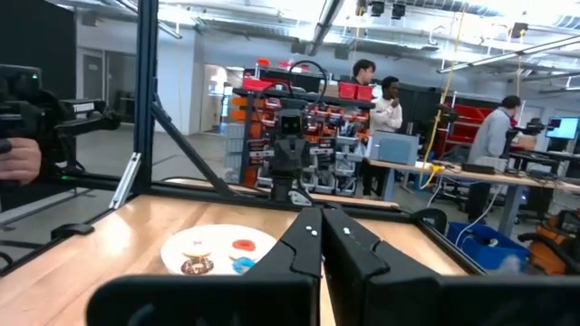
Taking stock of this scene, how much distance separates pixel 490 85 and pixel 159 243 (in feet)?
18.62

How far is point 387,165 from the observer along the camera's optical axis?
2142 millimetres

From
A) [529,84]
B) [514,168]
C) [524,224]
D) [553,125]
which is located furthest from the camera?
[529,84]

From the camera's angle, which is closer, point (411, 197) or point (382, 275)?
point (382, 275)

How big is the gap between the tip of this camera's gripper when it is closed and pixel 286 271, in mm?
51

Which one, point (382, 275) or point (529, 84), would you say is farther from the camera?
point (529, 84)

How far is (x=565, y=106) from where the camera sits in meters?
4.51

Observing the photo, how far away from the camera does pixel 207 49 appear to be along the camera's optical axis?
16.170 feet

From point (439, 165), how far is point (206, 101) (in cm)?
392.4

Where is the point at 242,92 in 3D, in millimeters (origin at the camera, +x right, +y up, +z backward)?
(-417, 619, -2538)

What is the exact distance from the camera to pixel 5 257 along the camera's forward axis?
1.333ft

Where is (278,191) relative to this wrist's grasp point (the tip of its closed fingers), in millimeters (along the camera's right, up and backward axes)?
(-41, -52, -649)

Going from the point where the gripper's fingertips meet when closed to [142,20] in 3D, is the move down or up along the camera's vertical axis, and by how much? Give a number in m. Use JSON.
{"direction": "up", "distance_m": 0.347}

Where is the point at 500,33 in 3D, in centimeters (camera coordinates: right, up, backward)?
(303.4, 189.9, -419.3)

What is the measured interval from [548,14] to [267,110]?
12.774 ft

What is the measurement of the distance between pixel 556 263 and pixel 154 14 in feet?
9.04

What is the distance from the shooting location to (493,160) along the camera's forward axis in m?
2.44

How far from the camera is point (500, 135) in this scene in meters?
2.81

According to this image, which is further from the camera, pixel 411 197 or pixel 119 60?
pixel 119 60

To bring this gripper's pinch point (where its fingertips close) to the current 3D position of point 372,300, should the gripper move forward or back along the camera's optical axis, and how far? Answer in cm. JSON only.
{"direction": "back", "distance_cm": 5.3}

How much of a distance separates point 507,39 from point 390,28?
1.70 metres

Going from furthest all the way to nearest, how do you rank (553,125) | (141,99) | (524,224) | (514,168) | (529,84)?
(529,84) > (553,125) > (524,224) > (514,168) > (141,99)

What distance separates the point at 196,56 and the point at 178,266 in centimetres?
511.8

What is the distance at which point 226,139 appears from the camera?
2.67m

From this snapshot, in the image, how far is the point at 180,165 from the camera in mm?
3432

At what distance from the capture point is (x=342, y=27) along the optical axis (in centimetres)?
468.1

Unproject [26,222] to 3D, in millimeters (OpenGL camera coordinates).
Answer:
(-1950, -428, -2145)
